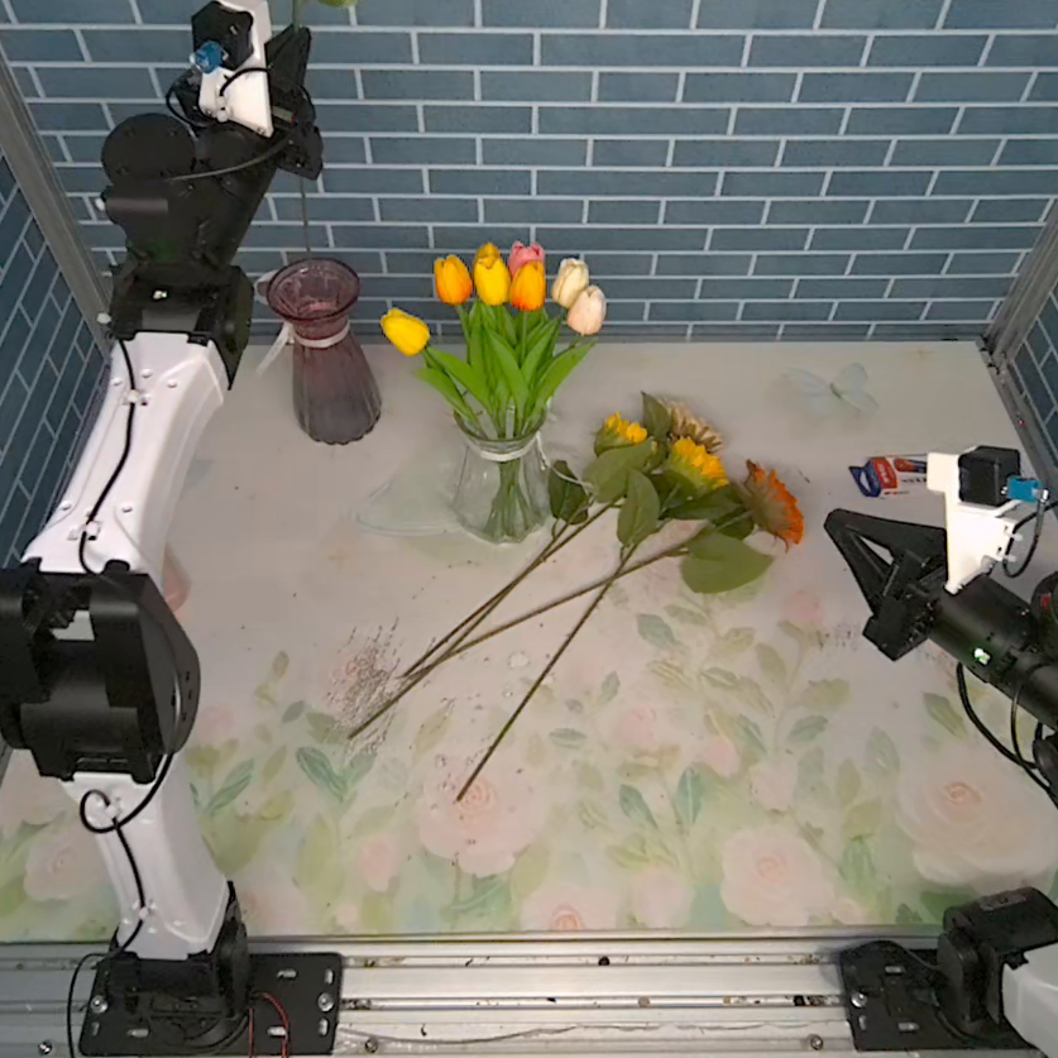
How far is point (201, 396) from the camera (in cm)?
60.6
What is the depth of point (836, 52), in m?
0.965
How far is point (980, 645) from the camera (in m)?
0.588
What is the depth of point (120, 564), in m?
0.500
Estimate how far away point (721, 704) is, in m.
0.924
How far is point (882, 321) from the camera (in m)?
1.253
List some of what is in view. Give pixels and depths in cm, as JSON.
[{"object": "orange yellow tulip", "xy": [492, 273], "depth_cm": 85.9}, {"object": "white tulip", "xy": [569, 279], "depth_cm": 86.7}, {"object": "red orange tulip", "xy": [525, 282], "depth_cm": 84.4}, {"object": "clear glass vase", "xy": [503, 494], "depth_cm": 101.6}, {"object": "beige daisy flower", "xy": [683, 422], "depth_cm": 106.7}, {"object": "purple glass vase", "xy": [338, 406], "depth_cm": 108.4}]
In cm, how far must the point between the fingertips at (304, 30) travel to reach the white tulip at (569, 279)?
31.0
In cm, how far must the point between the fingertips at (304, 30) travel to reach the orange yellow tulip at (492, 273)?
25.9
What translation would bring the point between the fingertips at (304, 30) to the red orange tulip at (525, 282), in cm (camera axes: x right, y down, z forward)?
17.0, 17.4, 12.9
